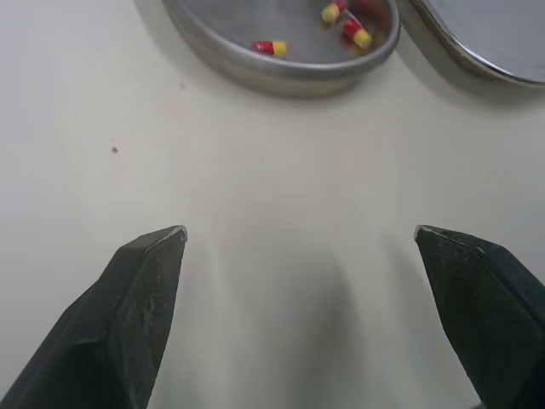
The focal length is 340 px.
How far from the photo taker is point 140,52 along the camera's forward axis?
14.7 cm

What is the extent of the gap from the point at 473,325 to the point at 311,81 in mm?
108

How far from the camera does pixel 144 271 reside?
6.9 centimetres

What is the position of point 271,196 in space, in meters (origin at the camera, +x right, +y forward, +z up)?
(-0.001, 0.138, 0.004)

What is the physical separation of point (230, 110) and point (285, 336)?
9.6 centimetres

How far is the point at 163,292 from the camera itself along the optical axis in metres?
0.081

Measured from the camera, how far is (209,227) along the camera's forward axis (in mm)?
127

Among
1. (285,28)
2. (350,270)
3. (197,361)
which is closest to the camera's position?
(197,361)

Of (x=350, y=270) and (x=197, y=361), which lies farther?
(x=350, y=270)

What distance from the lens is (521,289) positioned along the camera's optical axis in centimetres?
6.3

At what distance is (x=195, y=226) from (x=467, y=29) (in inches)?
7.92

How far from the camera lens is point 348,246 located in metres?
0.136

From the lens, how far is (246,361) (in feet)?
0.372

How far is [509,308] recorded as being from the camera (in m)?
0.063

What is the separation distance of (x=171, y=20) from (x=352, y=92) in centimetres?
9.4

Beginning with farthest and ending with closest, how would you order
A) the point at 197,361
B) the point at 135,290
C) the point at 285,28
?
the point at 285,28
the point at 197,361
the point at 135,290

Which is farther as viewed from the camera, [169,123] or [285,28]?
[285,28]

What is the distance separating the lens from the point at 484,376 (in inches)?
2.76

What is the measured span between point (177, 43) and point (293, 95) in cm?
5.9

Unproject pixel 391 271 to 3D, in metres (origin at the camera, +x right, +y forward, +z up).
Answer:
(0.047, 0.135, -0.027)

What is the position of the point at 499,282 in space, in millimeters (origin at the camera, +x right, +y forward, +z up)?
(45, 66, -15)

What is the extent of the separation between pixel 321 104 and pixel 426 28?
3.65 inches
